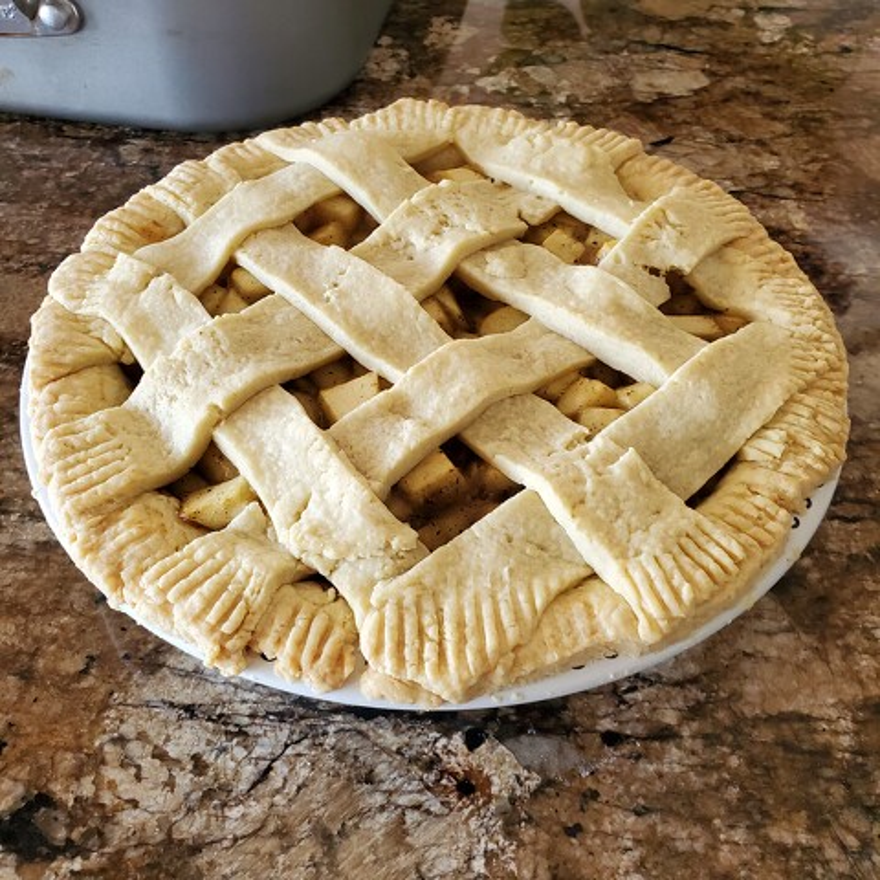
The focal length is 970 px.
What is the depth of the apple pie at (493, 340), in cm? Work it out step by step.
Endpoints: (20, 396), (848, 396)
Physical span ≈ 23.6 cm
Span in pixels = 848 − 20 = 828 px
Depth = focal length × physical span ÷ span in pixels = 970 × 23.6 ÷ 828 = 27.6 cm
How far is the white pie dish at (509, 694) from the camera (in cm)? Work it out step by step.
Endpoints: (20, 453), (809, 545)
Physical span ≈ 19.7 cm
Span in pixels = √((809 − 20)² + (545 − 453)²) = 794 px
Depth = focal length × physical span ÷ span in pixels = 970 × 19.7 ÷ 794 = 24.1 cm
